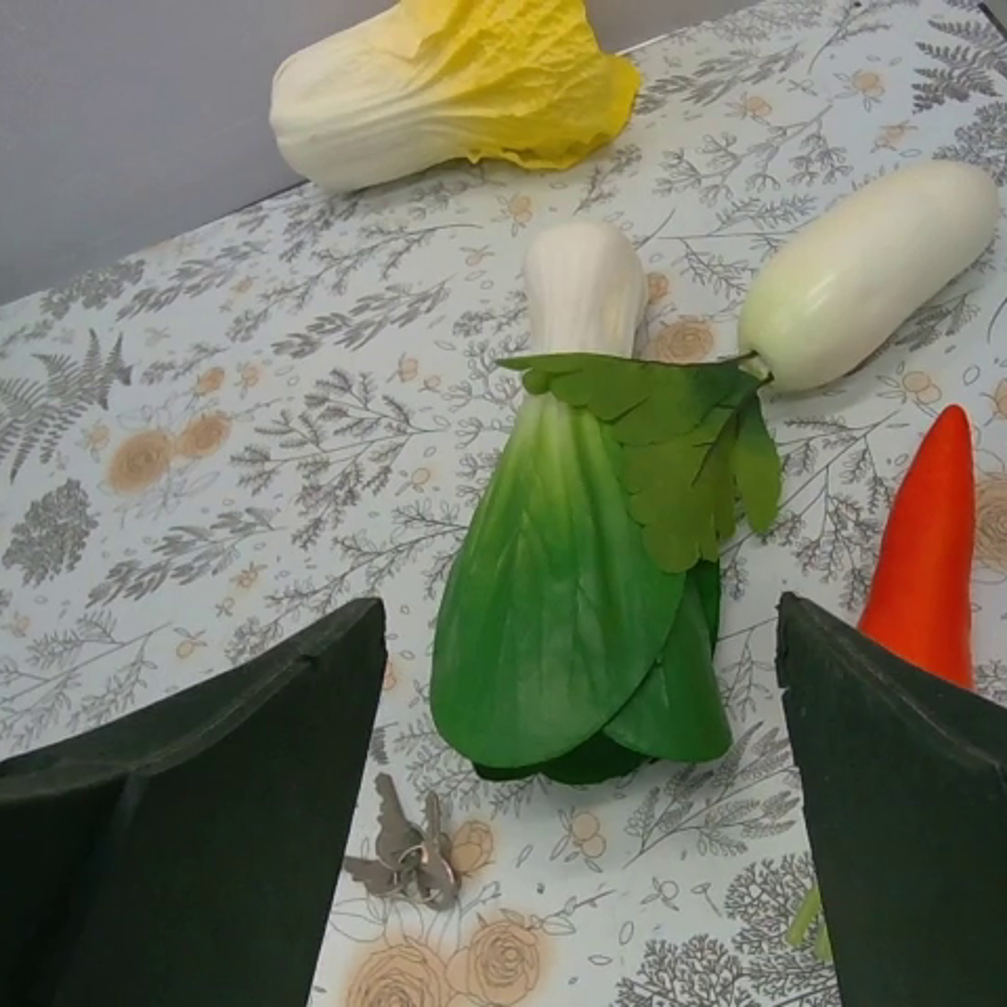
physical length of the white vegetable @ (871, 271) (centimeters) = 12
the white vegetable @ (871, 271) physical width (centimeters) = 5
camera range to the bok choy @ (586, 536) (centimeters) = 28
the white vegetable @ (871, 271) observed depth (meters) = 0.31
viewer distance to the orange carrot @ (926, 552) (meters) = 0.27
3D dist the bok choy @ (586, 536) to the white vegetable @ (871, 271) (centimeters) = 15
